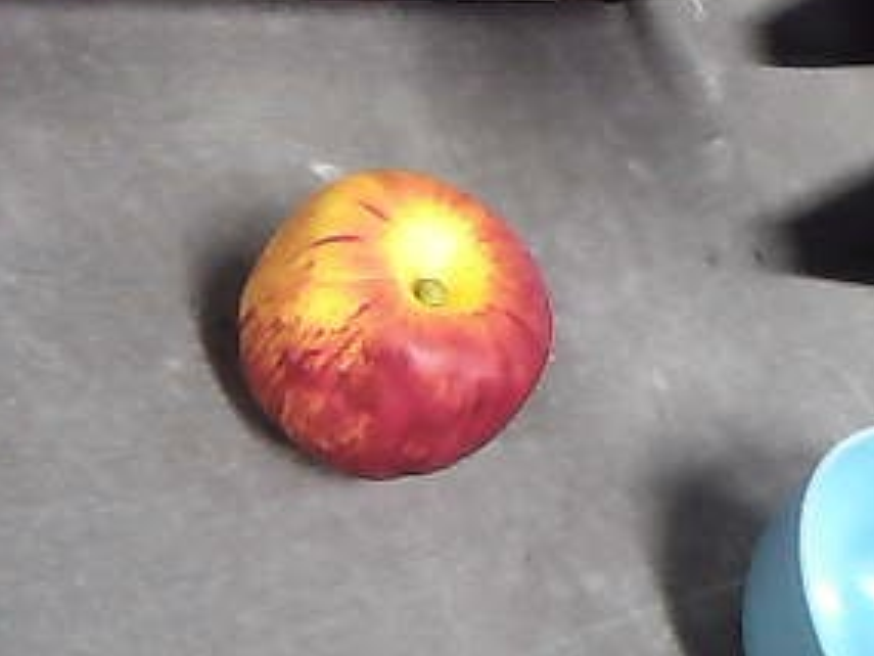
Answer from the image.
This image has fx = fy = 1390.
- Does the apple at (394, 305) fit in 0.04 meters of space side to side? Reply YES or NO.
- NO.
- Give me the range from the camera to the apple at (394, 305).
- 32.2 centimeters.
